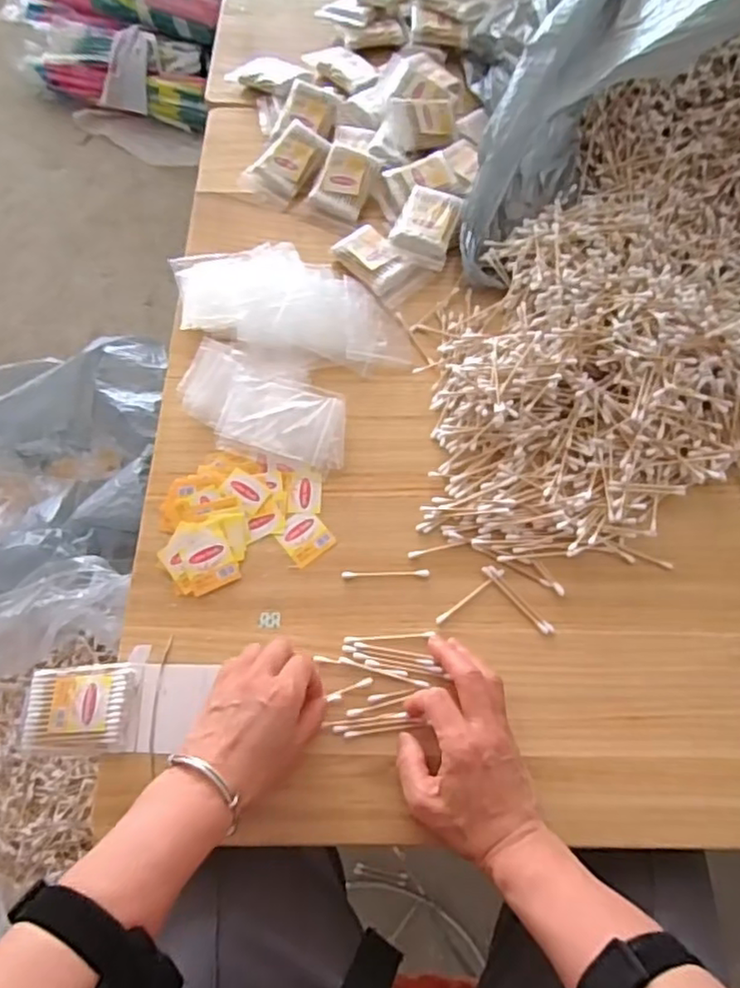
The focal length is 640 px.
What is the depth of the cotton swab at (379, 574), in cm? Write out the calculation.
Endpoints: (340, 575), (429, 574)
Actual size: about 6.9 cm
Size in pixels = sqrt((429 - 340)^2 + (575 - 574)^2) = 89 px
Depth = focal length * actual size / size in pixels = 640 * 6.9 / 89 = 49.6 cm
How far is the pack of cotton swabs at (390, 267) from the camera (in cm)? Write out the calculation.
Endpoints: (349, 234), (416, 291)
Actual size: about 8.4 cm
Size in pixels = sqrt((416 - 349)^2 + (291 - 234)^2) = 88 px
Depth = focal length * actual size / size in pixels = 640 * 8.4 / 88 = 61.1 cm
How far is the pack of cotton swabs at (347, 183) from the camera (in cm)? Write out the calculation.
Endpoints: (359, 150), (329, 217)
Actual size: about 7.4 cm
Size in pixels = sqrt((359 - 329)^2 + (217 - 150)^2) = 73 px
Depth = focal length * actual size / size in pixels = 640 * 7.4 / 73 = 64.9 cm
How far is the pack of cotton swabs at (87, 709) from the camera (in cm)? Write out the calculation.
Endpoints: (23, 708), (132, 708)
Actual size: about 7.6 cm
Size in pixels = 132 - 23 = 109 px
Depth = focal length * actual size / size in pixels = 640 * 7.6 / 109 = 44.6 cm
